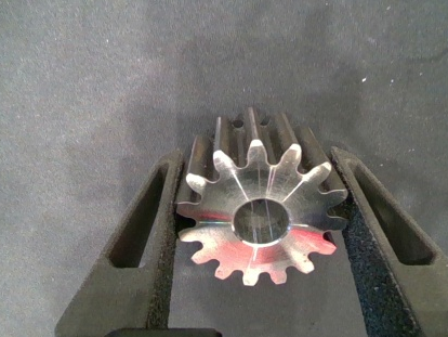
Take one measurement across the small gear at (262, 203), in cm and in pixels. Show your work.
Actual span ~ 5.4 cm
Opposite edges: (243, 283), (285, 116)
Span in the image = sqrt((285 - 243)**2 + (283 - 116)**2) = 172 px
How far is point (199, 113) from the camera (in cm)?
12.6
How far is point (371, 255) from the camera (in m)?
0.08
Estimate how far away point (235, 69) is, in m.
0.12
